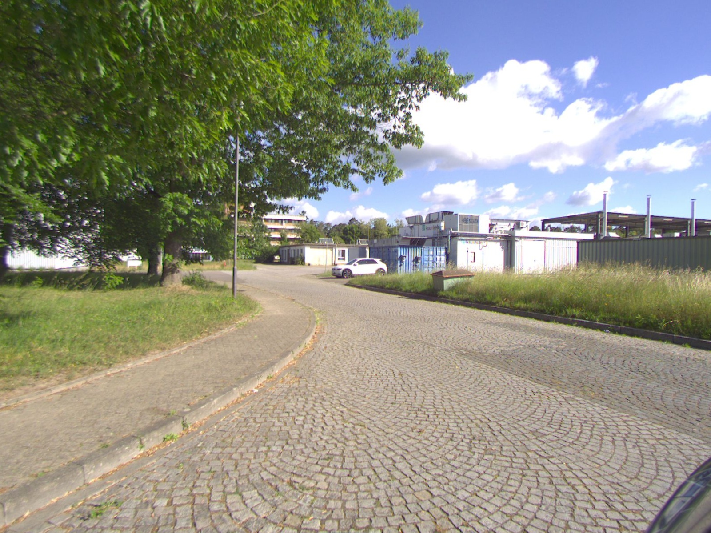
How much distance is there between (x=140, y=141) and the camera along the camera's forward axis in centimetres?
493

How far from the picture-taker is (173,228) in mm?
15774

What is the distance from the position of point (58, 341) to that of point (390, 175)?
1359cm

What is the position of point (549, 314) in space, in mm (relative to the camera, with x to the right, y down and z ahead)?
(5622, 1342, 13007)

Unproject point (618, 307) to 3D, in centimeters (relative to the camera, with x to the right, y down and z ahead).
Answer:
(686, 103, 1172)

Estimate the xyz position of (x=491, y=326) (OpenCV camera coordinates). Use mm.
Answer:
(3023, 1290, 9919)

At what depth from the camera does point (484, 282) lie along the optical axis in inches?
685

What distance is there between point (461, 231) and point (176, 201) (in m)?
28.2

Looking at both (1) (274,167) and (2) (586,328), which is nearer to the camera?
(2) (586,328)

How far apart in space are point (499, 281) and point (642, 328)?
6375mm

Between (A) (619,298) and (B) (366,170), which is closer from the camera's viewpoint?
(A) (619,298)

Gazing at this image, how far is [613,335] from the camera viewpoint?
949 centimetres

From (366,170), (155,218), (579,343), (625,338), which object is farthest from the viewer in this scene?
(366,170)

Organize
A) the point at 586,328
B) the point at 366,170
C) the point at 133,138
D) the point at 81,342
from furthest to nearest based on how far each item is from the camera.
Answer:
the point at 366,170 → the point at 586,328 → the point at 81,342 → the point at 133,138

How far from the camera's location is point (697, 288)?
10550 millimetres

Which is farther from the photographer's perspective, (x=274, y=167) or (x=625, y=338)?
(x=274, y=167)

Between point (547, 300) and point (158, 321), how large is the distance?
11226mm

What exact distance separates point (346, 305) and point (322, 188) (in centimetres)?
659

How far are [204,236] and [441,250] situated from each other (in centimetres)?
2397

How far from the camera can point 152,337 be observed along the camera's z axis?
21.9 feet

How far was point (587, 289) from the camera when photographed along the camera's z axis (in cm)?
1300

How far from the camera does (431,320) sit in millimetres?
11003

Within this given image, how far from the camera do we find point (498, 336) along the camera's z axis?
8640mm
